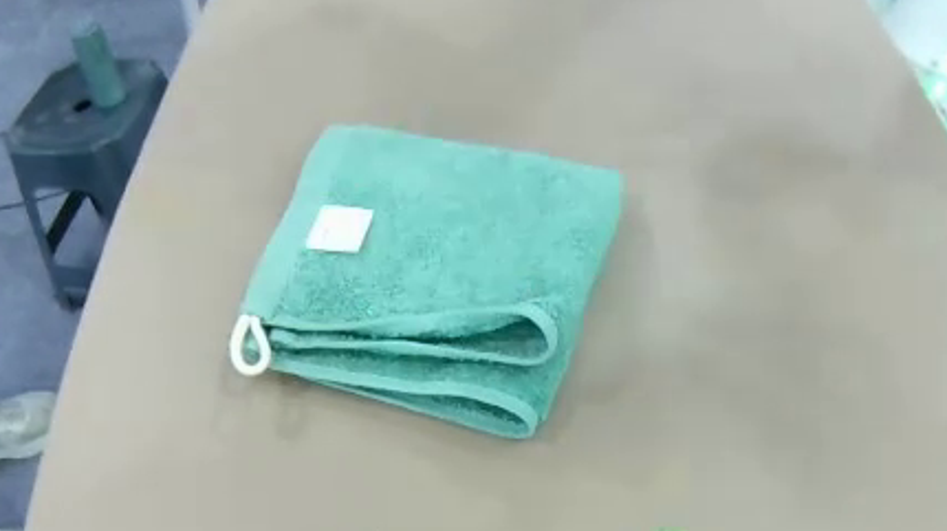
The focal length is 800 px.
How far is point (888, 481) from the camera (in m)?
0.380
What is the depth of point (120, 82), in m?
1.231
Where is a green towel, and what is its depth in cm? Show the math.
Location: (434, 274)
Opposite edges: (275, 229), (584, 311)
Apparent size = √((584 - 275)² + (311 - 229)²) = 320 px
Physical size ≈ 17.8 cm
Distance = focal length × physical size / apparent size = 800 × 17.8 / 320 = 44.5 cm
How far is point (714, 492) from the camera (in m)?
0.374
